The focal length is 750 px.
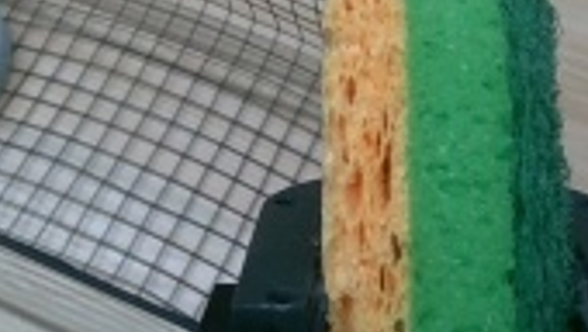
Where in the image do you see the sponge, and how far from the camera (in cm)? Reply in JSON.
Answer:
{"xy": [444, 261], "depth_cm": 7.6}

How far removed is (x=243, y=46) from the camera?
37.1 cm

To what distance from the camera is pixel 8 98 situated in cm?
36.8

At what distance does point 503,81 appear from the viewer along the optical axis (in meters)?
0.08

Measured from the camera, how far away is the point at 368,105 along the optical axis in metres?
0.08

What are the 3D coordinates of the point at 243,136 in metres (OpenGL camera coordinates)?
(-0.022, 0.013, -0.351)

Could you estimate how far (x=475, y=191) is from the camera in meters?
0.08

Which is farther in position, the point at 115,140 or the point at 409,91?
the point at 115,140

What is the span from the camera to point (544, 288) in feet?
0.25

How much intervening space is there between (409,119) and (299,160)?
0.26 m

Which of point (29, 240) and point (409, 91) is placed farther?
point (29, 240)

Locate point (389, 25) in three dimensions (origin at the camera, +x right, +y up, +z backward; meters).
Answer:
(0.011, 0.016, -0.085)

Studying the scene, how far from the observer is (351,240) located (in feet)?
0.26

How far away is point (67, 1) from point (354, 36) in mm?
333

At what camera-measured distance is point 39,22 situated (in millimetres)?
385

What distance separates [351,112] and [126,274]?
26.1 centimetres

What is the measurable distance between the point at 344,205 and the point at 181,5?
0.32m
